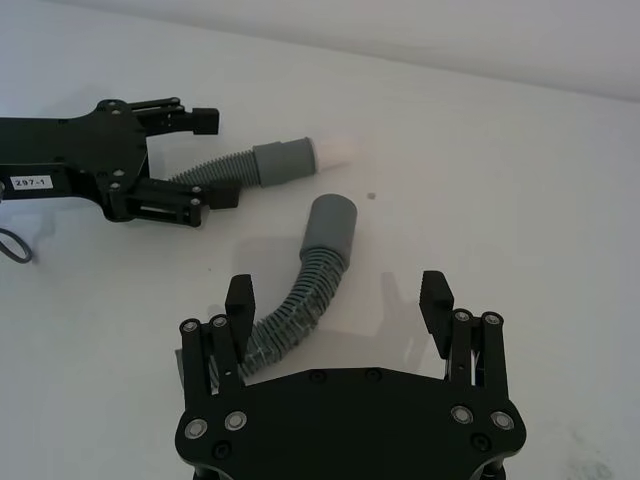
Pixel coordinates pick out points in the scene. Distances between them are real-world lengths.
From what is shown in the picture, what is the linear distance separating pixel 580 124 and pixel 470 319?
24.2cm

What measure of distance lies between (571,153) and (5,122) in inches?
14.10

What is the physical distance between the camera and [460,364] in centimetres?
13.6

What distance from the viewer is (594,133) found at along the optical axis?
29.9 cm

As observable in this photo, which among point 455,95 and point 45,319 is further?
point 455,95

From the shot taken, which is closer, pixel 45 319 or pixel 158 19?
pixel 45 319

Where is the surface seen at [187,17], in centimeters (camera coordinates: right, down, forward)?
(-14.3, -23.8, 41.6)

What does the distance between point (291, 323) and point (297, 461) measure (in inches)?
3.80

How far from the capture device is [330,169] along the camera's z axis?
0.27m

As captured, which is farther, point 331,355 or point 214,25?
point 214,25

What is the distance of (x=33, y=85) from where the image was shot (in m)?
0.32

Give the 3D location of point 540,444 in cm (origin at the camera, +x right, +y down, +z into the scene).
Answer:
(10.0, 9.4, 17.8)

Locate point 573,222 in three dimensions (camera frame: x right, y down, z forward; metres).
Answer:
(0.162, -0.011, 0.251)

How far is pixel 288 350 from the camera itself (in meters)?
0.19

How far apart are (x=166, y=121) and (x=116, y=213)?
7.6 cm

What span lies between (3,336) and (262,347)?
0.463 feet

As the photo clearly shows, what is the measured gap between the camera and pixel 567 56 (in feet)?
1.06

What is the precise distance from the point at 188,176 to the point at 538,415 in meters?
0.23

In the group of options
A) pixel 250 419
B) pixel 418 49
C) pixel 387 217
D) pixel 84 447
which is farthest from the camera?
pixel 418 49

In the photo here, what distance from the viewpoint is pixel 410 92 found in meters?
0.32

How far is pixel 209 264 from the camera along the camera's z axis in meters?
0.23

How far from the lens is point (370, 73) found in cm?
34.1

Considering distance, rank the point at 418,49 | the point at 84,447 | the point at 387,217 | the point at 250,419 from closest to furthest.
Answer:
1. the point at 250,419
2. the point at 84,447
3. the point at 387,217
4. the point at 418,49
